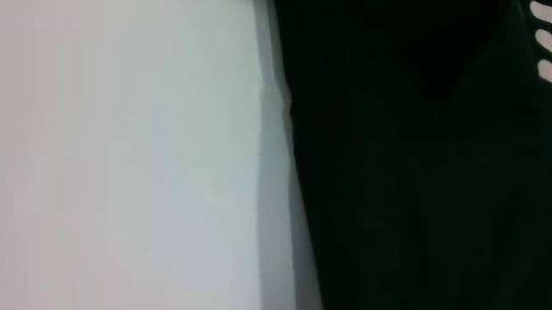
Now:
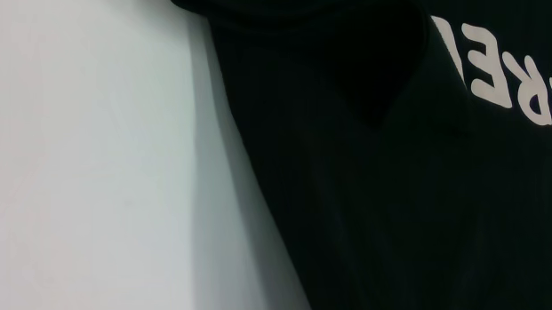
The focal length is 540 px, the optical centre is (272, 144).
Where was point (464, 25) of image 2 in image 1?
[533, 2]
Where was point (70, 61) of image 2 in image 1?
[131, 9]
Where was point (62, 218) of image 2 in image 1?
[117, 168]
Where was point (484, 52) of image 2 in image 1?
out of view
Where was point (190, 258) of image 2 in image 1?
[241, 219]
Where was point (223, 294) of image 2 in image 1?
[272, 259]
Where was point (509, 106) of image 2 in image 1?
out of view
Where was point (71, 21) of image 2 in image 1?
out of view
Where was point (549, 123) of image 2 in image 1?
out of view
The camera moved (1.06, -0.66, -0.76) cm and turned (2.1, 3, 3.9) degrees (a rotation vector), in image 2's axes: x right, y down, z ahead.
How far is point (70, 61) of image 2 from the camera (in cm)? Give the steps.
Match in image 1: (131, 9)
Lens distortion: small
Without the rotation = (131, 9) rotated by (-2.1, -3, -3.9) degrees = (93, 39)
Parallax in x = 93 − 70 = 23 px
Pixels from centre = 93 − 272 = -179 px
Depth = (focal length × move right − pixels from centre × move ahead) ÷ parallax = (540 × 1.06 − (-179) × (-0.76)) ÷ 23 = (572.4 − 136.04) ÷ 23 = 436.36 ÷ 23 = 19.0 cm
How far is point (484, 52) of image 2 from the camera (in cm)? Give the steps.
Match in image 1: out of view, so can't triangulate
Depth ≈ 32.5 cm
